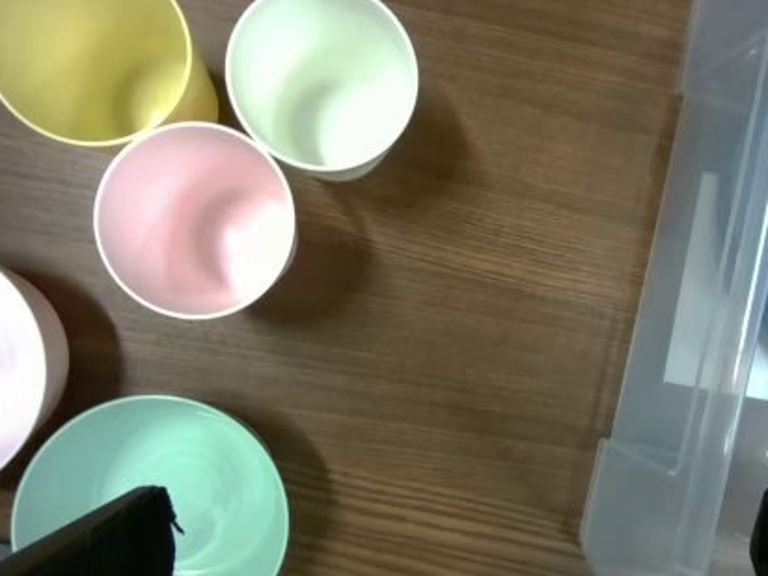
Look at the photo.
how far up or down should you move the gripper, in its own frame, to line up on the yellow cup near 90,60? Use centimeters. 5.1 centimeters up
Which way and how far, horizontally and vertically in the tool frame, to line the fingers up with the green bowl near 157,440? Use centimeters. 16.0 centimeters left, then 13.0 centimeters down
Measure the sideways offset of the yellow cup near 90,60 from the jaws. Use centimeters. 17.6 centimeters left
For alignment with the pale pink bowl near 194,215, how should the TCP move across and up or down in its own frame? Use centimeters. 13.8 centimeters left, then 2.3 centimeters down
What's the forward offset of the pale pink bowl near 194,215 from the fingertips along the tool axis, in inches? 8.9 inches
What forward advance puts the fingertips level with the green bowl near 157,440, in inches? 7.0 inches
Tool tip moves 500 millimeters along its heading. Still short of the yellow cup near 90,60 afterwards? no
